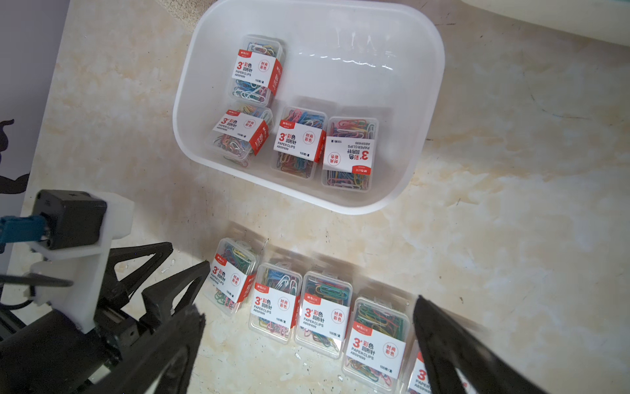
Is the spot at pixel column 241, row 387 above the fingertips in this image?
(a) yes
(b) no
(b)
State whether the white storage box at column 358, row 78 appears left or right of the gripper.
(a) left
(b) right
(b)
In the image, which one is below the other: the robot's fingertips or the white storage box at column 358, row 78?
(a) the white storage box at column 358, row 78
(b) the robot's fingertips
(b)
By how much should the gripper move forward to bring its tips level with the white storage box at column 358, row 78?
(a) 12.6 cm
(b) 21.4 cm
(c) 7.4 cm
(b)
